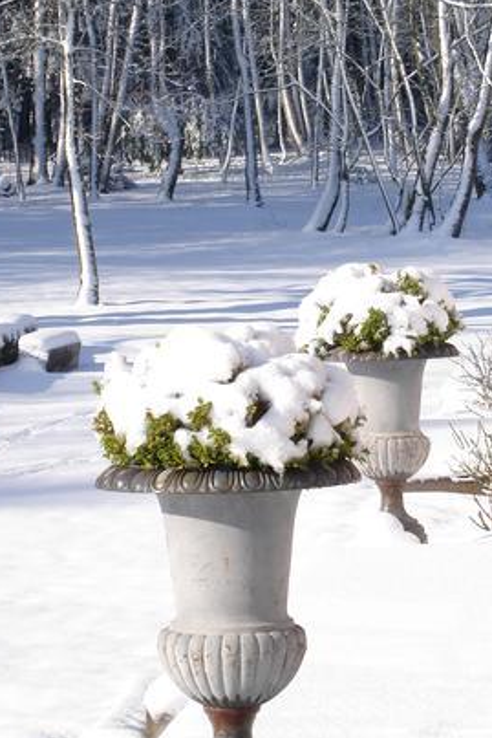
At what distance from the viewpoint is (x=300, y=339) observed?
9.03 m

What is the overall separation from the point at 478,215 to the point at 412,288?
20.9 m

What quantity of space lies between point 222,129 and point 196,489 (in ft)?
136

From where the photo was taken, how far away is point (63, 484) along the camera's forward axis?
1079 cm

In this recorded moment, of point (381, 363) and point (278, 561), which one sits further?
point (381, 363)

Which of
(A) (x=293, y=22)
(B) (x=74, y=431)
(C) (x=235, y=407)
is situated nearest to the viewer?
(C) (x=235, y=407)

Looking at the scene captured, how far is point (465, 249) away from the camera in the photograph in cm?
2501

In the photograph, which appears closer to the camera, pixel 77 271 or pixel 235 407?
pixel 235 407

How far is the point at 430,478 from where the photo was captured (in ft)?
34.5

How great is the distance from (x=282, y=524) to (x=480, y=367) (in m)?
7.46

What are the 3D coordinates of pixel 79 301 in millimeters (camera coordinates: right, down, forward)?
(-1666, -678, 19653)

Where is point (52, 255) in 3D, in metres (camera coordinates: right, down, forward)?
(-2.51, -1.47, 25.44)

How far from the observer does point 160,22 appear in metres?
37.7

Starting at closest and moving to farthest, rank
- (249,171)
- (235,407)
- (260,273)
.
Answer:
1. (235,407)
2. (260,273)
3. (249,171)

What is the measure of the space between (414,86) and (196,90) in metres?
15.1

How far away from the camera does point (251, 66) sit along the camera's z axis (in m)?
35.3

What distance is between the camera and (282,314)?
58.2ft

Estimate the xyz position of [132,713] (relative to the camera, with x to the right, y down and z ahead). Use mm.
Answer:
(-350, 1064, 6108)

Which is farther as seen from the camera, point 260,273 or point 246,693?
point 260,273

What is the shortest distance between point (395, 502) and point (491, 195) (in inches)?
995

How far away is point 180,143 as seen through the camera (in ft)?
121

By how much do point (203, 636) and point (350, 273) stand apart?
508 centimetres

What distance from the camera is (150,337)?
55.5 feet
